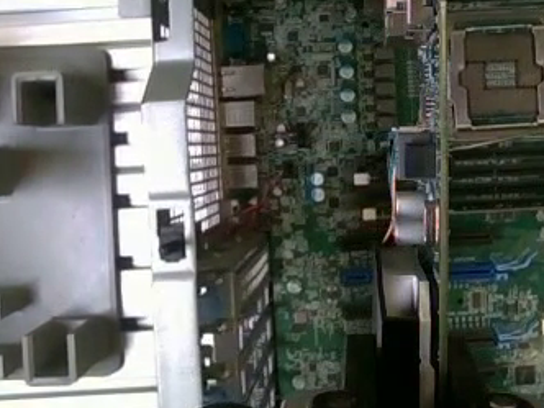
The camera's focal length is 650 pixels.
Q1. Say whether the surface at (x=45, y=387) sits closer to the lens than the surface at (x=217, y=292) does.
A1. No.

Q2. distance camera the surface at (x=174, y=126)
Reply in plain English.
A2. Seen from the camera, the surface at (x=174, y=126) lies at a depth of 0.242 m.

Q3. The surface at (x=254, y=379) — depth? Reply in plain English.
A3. The camera sees the surface at (x=254, y=379) at a depth of 0.339 m.

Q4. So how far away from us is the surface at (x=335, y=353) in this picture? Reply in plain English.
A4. The surface at (x=335, y=353) sits 0.392 m from the camera.

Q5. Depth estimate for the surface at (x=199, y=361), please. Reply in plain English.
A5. The z-distance from the camera to the surface at (x=199, y=361) is 0.250 m.

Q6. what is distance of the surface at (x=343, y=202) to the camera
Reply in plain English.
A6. The surface at (x=343, y=202) sits 0.385 m from the camera.

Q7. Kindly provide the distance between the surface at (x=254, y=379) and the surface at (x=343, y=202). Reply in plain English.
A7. The surface at (x=343, y=202) lies at a distance from the surface at (x=254, y=379) of about 0.113 m.

